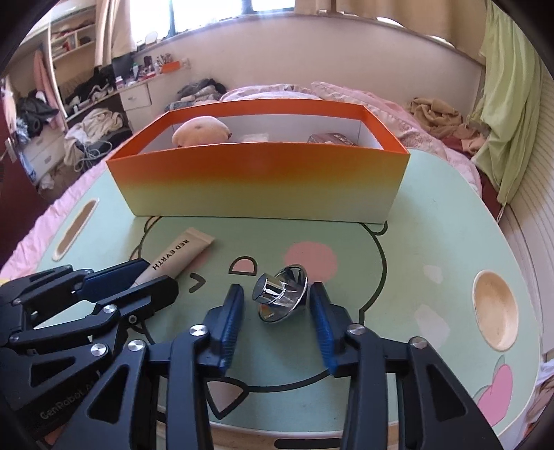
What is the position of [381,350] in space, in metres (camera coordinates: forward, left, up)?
(0.064, -0.039, -0.043)

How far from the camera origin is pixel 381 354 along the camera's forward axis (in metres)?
0.061

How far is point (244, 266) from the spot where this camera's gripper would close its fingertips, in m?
0.033

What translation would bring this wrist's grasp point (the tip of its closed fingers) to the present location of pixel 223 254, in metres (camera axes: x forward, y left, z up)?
(0.023, 0.040, 0.022)

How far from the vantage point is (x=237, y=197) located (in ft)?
0.519

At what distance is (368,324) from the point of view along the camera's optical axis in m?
0.114

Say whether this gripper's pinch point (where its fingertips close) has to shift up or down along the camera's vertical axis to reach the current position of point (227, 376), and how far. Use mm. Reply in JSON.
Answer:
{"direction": "down", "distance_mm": 42}

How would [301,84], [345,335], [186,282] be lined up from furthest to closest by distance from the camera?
[301,84] → [186,282] → [345,335]

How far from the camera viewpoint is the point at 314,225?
0.169 meters

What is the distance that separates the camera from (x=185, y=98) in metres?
1.095

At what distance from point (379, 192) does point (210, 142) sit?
0.152 m

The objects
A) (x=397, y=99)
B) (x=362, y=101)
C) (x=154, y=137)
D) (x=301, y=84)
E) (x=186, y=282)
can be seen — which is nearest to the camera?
(x=186, y=282)

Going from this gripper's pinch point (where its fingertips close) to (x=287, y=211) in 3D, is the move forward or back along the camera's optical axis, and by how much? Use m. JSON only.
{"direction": "forward", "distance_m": 0.037}

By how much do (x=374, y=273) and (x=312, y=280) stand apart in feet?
0.149

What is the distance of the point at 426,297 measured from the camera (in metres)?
0.121

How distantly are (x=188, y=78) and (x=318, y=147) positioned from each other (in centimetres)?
164.7

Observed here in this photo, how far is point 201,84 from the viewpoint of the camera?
1093 mm

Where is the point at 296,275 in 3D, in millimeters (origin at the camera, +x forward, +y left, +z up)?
(116, -11, -22)

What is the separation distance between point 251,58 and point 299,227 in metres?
1.392

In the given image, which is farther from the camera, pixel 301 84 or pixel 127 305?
pixel 301 84

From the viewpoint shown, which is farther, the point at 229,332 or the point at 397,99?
the point at 397,99

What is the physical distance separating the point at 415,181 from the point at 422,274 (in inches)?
5.34

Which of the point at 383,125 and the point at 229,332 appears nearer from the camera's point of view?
the point at 229,332

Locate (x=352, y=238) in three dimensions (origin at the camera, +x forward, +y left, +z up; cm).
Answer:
(15.9, -5.9, -0.3)

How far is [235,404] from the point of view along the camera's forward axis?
0.086 m

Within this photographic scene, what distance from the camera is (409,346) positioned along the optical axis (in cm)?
6.3

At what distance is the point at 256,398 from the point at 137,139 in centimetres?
24.4
